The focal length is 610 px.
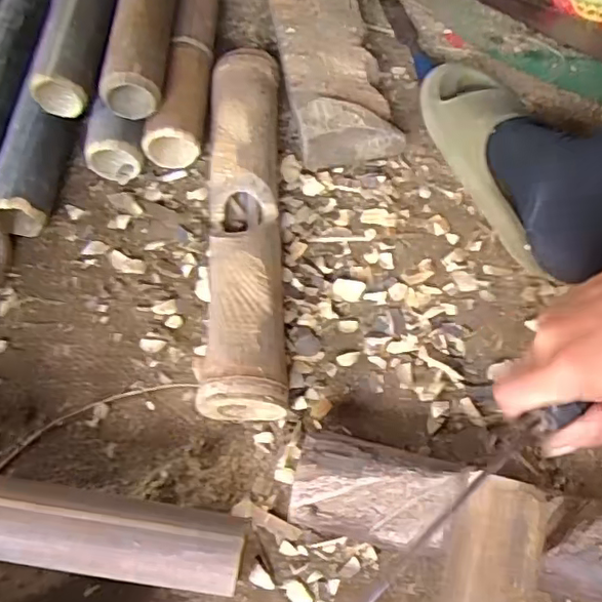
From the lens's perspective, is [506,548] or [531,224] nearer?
[506,548]

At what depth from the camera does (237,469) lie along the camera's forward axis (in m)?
0.52

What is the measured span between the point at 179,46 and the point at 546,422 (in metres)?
0.52

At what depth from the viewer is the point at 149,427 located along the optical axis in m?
0.54

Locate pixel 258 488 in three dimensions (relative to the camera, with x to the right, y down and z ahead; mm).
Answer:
(-35, 155, 505)

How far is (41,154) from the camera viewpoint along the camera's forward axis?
612 mm

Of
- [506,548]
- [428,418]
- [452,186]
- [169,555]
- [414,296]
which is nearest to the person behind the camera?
[506,548]

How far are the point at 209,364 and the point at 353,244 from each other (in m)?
0.20

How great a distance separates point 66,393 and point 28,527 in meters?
0.14

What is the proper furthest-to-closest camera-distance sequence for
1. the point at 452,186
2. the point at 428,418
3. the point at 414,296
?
the point at 452,186 → the point at 414,296 → the point at 428,418

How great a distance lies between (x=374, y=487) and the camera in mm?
443

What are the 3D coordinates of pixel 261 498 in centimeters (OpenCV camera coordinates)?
(-3.3, 16.1, 49.9)

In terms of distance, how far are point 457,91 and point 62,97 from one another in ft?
1.34

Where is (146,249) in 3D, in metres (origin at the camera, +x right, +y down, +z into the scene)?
(-0.157, -0.052, 0.615)

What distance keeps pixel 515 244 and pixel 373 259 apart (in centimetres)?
13.4

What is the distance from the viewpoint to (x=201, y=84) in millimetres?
645

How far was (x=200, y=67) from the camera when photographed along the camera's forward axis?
652 millimetres

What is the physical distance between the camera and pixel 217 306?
0.52 m

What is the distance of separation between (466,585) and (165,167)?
48.7 cm

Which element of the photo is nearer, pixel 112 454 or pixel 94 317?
pixel 112 454

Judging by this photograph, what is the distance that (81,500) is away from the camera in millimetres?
439

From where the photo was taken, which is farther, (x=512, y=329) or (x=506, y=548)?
(x=512, y=329)

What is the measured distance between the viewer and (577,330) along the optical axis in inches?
14.63
